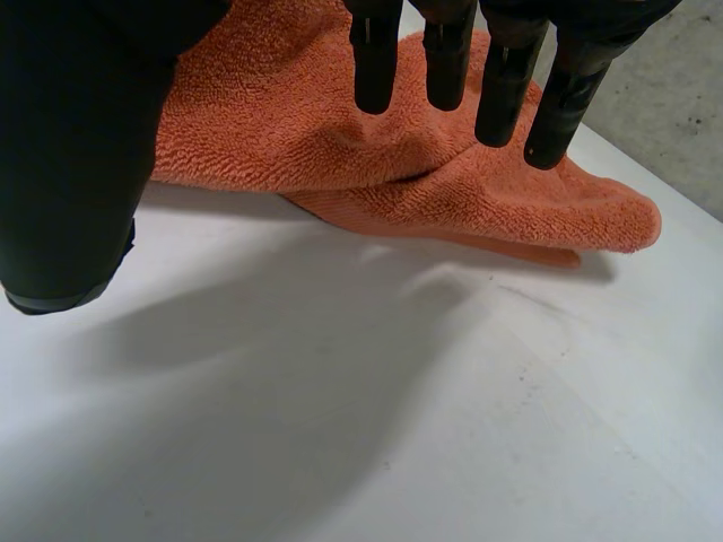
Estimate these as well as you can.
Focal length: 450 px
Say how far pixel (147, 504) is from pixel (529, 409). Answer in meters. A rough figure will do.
0.14 meters

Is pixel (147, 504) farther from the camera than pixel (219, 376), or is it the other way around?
Pixel (219, 376)

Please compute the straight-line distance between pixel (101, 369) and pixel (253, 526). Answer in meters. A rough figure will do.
0.06 meters

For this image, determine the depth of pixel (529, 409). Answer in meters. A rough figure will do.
0.17 meters

